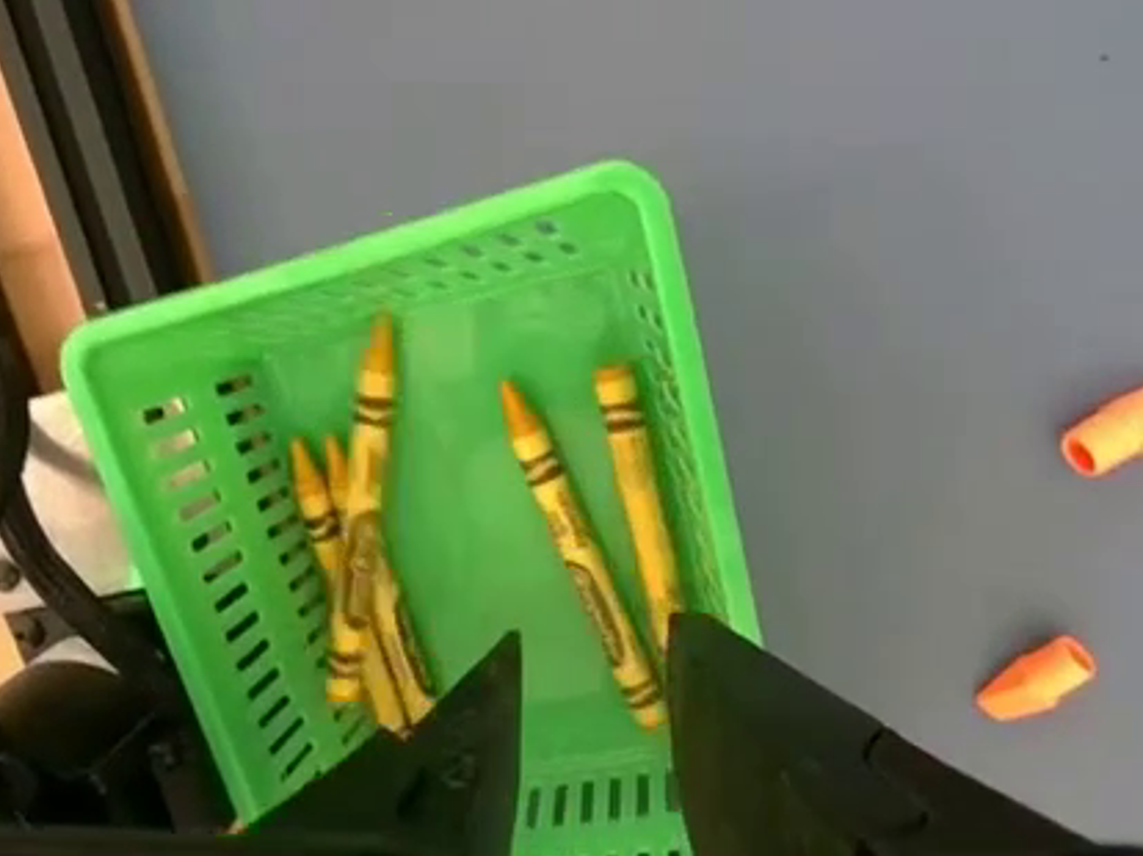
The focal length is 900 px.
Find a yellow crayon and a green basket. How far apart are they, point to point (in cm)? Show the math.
Yellow crayon: at (531, 448), depth ≈ 20.3 cm
Green basket: at (531, 288), depth ≈ 19.9 cm
Offset across the image ≈ 3.5 cm
Depth offset = 20.3 - 19.9 = 0.4 cm
Total distance = √(offset across the image² + depth offset²) = √(3.5² + 0.4²) = 3.5 cm
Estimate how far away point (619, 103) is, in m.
0.189
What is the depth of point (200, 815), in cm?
18.6
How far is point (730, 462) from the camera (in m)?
0.208
